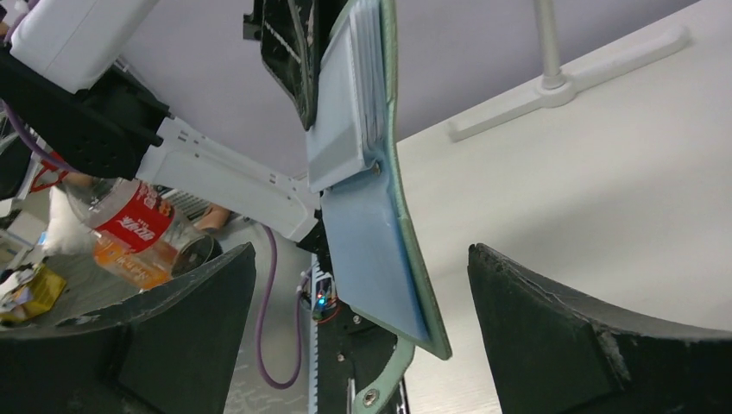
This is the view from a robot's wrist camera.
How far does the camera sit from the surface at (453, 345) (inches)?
17.1 inches
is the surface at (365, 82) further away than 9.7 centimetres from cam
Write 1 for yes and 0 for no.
1
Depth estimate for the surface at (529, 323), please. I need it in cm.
9.4 centimetres
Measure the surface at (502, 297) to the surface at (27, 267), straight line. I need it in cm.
388.8 centimetres
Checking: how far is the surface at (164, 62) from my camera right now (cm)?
63.7 centimetres
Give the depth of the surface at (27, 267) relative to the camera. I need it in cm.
289.5 centimetres
